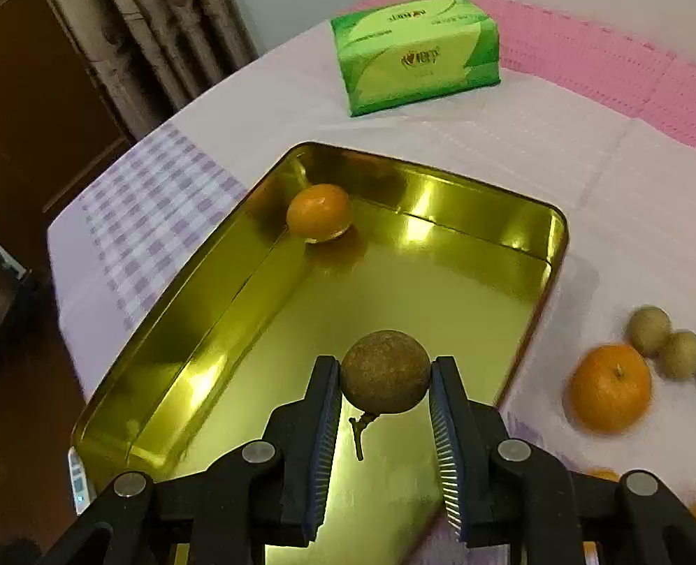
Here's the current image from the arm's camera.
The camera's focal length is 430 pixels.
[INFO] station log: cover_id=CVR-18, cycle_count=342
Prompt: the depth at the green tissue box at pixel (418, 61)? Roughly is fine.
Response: about 30 cm

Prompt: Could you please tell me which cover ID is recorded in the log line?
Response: CVR-18

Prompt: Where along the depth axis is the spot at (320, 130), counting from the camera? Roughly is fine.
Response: about 35 cm

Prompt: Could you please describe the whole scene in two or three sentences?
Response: A black two-fingered gripper is holding a small round brown fruit with a bit of stem over a shiny gold tray, which has an orange fruit in its far corner. The tray sits on a table with a pale cloth that has pink and purple checked areas, with more orange and brown fruits to the right. A green packet stands behind the tray, and a curtain is visible at the upper left.

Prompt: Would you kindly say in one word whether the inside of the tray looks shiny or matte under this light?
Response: Shiny

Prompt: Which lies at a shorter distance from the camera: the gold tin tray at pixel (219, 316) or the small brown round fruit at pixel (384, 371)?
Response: the small brown round fruit

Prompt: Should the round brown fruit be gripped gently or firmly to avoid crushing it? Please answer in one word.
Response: Gently

